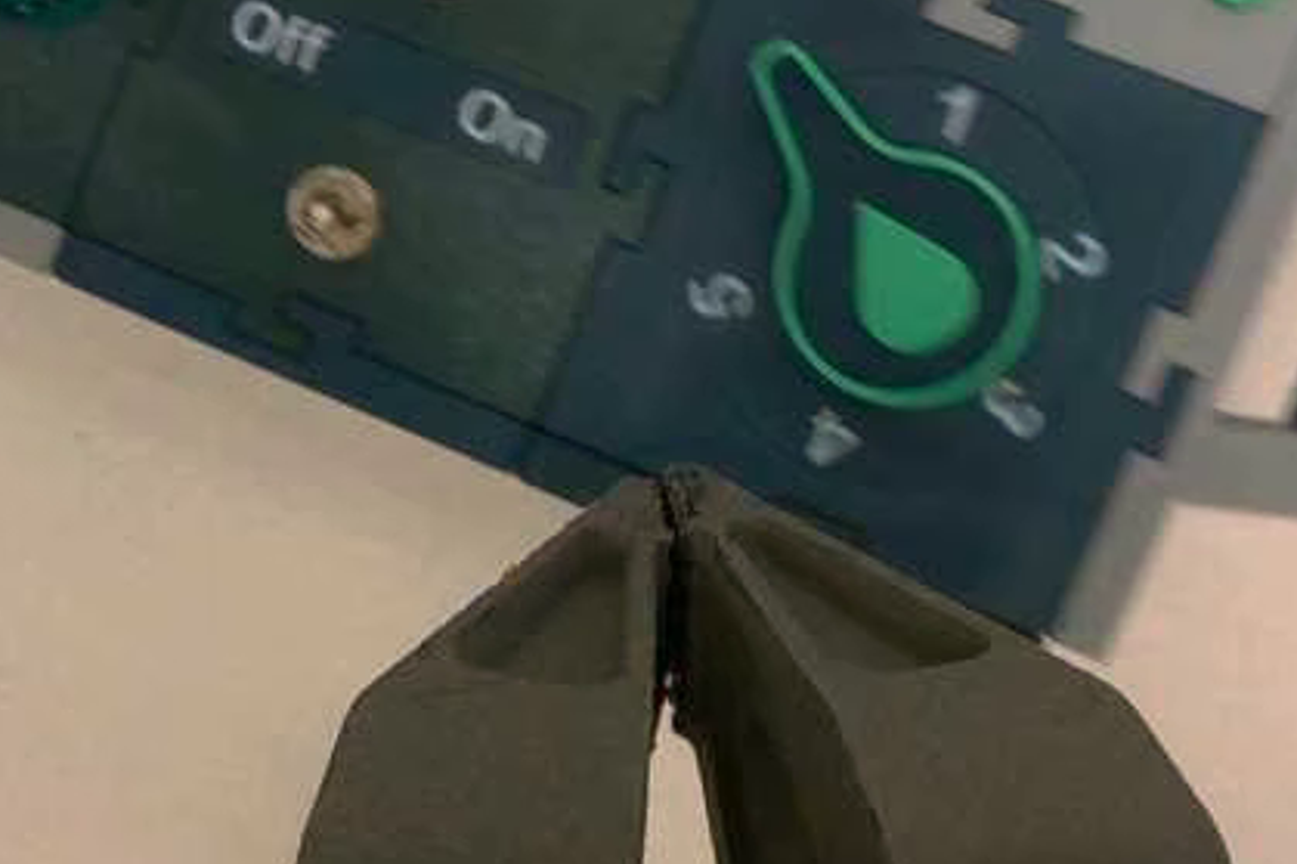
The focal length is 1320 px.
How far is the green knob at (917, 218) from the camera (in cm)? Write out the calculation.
True size ≈ 3.9 cm
Edges: (779, 233), (1019, 208)
Size in the image = √((1019 - 779)² + (233 - 208)²) = 241 px
Distance from the camera = focal length · true size / size in the image = 1320 · 3.9 / 241 = 21.4 cm
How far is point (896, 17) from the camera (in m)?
0.236
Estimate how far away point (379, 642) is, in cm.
33.9
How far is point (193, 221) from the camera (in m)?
0.254
